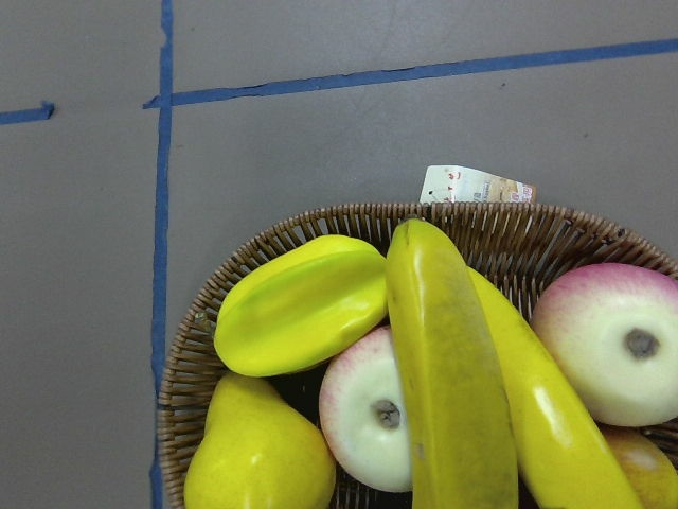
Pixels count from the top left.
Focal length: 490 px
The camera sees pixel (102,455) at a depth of 31.1 cm.
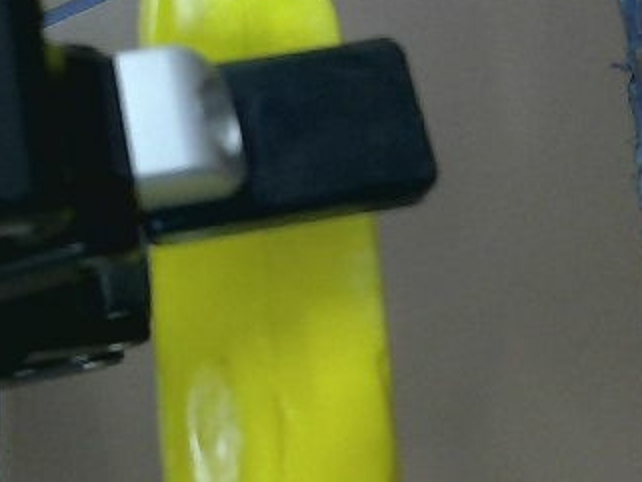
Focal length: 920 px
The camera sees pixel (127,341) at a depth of 15.3 cm.
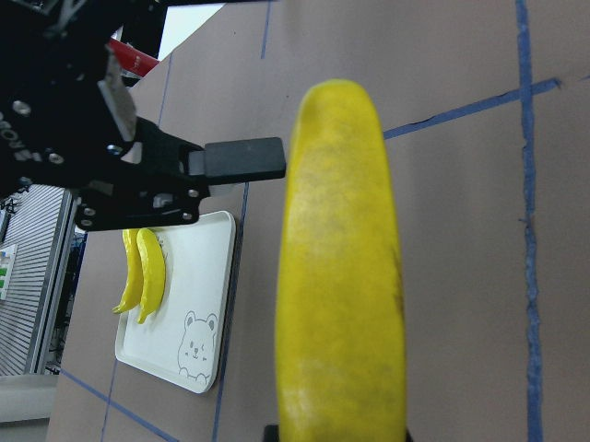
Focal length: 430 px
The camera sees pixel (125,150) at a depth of 20.5 cm.
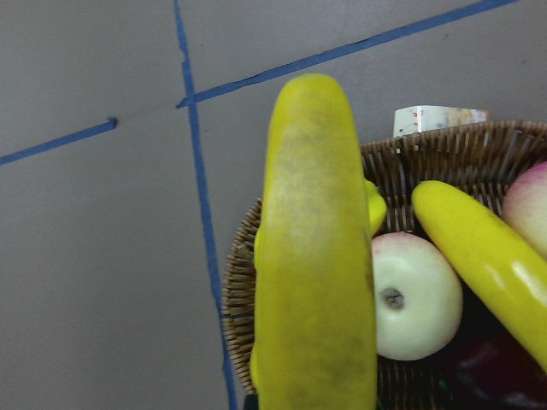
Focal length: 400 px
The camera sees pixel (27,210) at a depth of 42.6 cm.
